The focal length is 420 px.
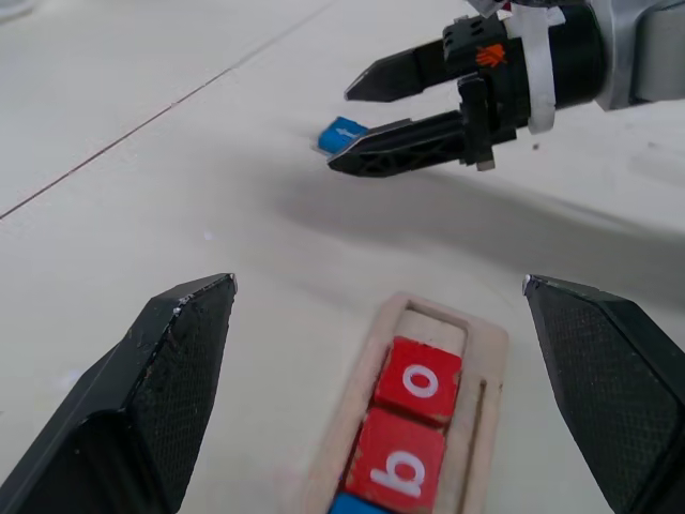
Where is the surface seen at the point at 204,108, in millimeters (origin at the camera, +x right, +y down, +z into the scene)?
(-100, -109, 306)

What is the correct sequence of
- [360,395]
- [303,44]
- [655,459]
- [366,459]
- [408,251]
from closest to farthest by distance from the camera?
[655,459] < [366,459] < [360,395] < [408,251] < [303,44]

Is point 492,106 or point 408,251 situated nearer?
point 492,106

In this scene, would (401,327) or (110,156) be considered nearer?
(401,327)

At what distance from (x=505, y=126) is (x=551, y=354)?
14.3 centimetres

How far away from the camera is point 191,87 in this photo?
32.3cm

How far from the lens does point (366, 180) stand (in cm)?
27.1

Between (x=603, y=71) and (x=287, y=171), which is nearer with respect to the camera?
(x=603, y=71)

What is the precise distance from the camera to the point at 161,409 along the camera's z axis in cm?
6.4

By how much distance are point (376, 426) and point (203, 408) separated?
0.094 meters

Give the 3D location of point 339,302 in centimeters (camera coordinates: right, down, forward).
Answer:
(-0.1, 2.2, 20.8)

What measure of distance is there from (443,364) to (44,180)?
24.0cm

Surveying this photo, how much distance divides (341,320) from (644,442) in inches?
5.77

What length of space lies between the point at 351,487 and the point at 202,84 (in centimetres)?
30.4

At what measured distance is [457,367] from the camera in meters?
0.178

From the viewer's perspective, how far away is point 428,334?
199mm

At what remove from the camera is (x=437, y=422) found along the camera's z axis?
16.2cm

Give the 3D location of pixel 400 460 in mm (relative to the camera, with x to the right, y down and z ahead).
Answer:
(21, 73, 151)

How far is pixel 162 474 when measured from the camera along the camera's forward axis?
0.212ft

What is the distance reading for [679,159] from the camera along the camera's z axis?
33.9 centimetres

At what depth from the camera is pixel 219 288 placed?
0.302ft

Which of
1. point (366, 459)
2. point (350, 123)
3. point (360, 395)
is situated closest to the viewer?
point (366, 459)

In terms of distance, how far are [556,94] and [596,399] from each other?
6.65 inches
